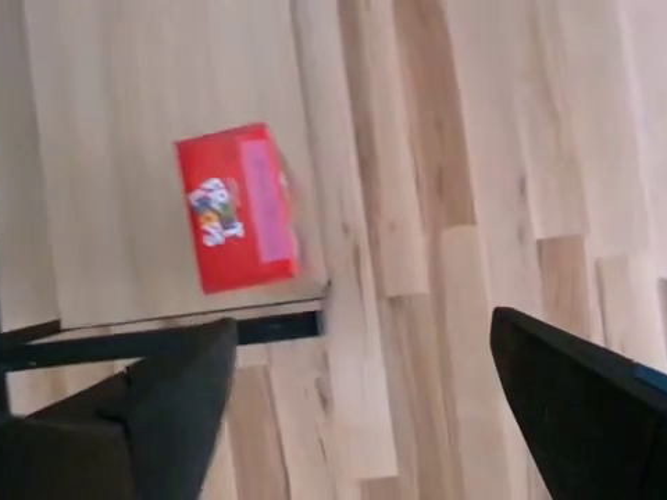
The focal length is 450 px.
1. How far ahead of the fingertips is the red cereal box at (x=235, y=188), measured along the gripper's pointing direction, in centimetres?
about 10.1 centimetres
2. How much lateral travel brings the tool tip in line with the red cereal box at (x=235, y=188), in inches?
left 2.0 inches
